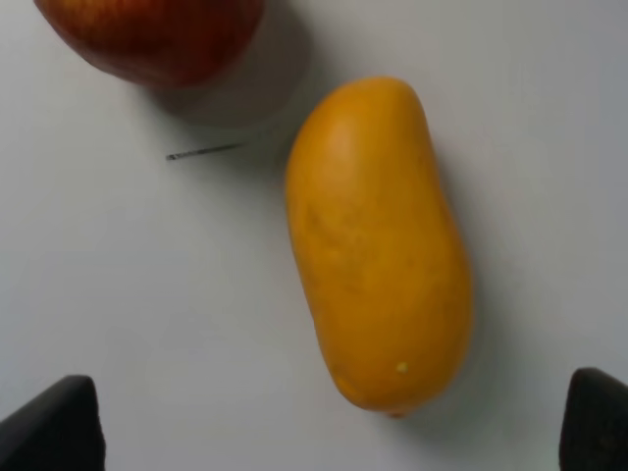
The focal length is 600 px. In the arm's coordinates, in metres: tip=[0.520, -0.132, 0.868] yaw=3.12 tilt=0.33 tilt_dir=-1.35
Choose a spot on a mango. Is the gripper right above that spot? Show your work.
Mango: pixel (378, 246)
Going straight down, the gripper lands at: (335, 302)
Error right in the picture: about 0.015 m
Error up in the picture: about 0.019 m
Picture right, in the arm's axes = (cos(yaw), sin(yaw)) = (cos(3.12), sin(3.12)) = (-1.000, 0.022)
Picture up, in the arm's axes = (-sin(yaw), cos(yaw)) = (-0.022, -1.000)
Move = error right * picture right + error up * picture up = 0.015 * (-1.000, 0.022) + 0.019 * (-0.022, -1.000) = (-0.015, -0.019) m
Goal = tip + move = (0.520, -0.132) + (-0.015, -0.019) = (0.505, -0.151) m
Distance to move = sqrt((-0.015)^2 + (-0.019)^2) = 0.024 m
Lined up (within 0.02 m)? 0.024 >= 0.02, so no
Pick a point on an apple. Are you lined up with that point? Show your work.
Apple: pixel (152, 37)
Going straight down, the gripper lands at: (335, 302)
Error right in the picture: about -0.059 m
Error up in the picture: about 0.087 m
Picture right, in the arm's axes = (cos(yaw), sin(yaw)) = (cos(3.12), sin(3.12)) = (-1.000, 0.022)
Picture up, in the arm's axes = (-sin(yaw), cos(yaw)) = (-0.022, -1.000)
Move = error right * picture right + error up * picture up = -0.059 * (-1.000, 0.022) + 0.087 * (-0.022, -1.000) = (0.057, -0.088) m
Goal = tip + move = (0.520, -0.132) + (0.057, -0.088) = (0.577, -0.220) m
Distance to move = sqrt(0.057^2 + (-0.088)^2) = 0.105 m
Lined up (within 0.02 m)? 0.105 >= 0.02, so no
